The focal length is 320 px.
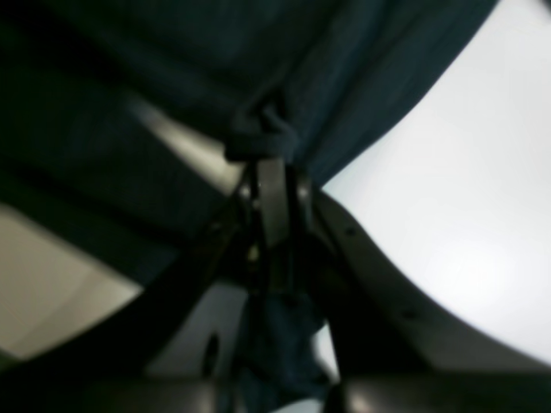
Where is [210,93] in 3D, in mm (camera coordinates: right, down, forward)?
(-32, -56, 156)

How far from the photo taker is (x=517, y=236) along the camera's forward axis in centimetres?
18.8

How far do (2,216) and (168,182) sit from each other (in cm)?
7.1

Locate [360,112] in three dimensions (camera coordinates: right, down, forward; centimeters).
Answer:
(4.4, -4.9, 16.1)

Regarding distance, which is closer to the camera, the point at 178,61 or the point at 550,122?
the point at 178,61

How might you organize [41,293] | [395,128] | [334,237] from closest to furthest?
[334,237]
[41,293]
[395,128]

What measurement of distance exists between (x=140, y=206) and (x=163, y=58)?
0.073m

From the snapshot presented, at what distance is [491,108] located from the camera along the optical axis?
20.7 cm

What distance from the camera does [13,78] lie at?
145 millimetres

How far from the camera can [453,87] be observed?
8.09 inches

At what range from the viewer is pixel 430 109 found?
0.198 metres

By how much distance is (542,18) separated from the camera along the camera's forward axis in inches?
9.32

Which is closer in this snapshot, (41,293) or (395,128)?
(41,293)

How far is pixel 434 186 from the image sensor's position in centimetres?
18.5

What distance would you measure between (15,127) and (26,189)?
29 mm

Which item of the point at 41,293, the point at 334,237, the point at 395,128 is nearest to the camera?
the point at 334,237

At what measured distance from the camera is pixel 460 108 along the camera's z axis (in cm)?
20.3

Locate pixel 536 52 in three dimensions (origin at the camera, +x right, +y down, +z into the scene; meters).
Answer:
(0.196, -0.116, 0.227)

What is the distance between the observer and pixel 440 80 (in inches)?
8.06

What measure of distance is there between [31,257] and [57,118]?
0.206ft

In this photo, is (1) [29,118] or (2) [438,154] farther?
(2) [438,154]

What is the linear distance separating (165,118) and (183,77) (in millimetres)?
23

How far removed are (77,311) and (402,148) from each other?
188mm
